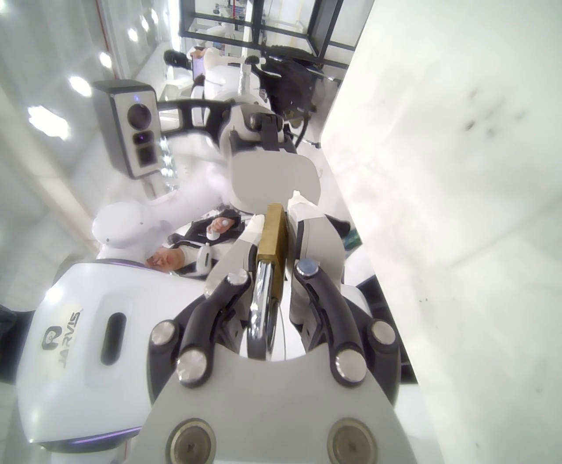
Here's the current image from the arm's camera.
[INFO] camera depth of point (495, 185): 19 cm.
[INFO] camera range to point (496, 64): 18 cm.
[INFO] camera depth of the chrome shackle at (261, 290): 8 cm.
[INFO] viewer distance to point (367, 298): 74 cm.
